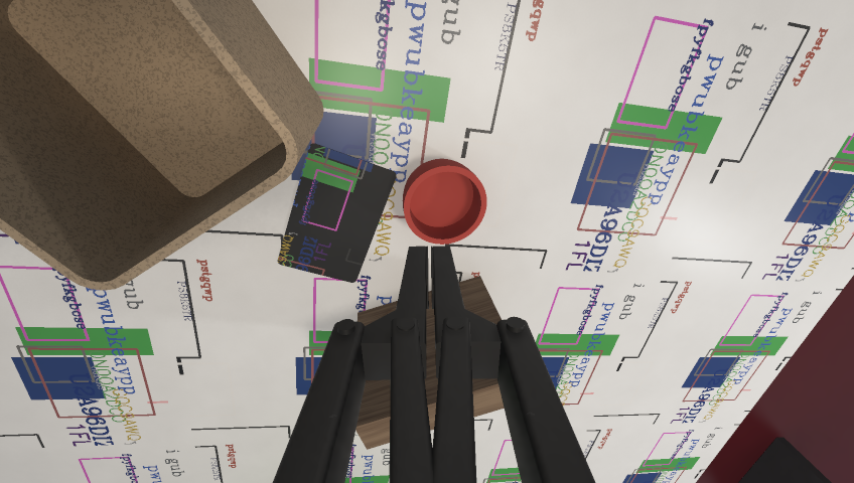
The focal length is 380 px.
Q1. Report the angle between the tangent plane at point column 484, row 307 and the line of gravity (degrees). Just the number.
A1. 0

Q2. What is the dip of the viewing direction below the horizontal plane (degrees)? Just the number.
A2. 61

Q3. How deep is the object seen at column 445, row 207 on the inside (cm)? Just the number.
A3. 1.6

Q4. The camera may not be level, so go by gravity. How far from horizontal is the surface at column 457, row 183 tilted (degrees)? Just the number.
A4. 0

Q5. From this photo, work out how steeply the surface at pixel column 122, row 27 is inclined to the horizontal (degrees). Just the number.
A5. 0

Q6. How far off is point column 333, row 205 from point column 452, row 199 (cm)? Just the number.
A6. 7.5

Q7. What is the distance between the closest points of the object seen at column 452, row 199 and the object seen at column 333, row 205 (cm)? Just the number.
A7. 0.7

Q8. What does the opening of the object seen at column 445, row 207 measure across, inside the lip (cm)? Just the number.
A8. 4.4

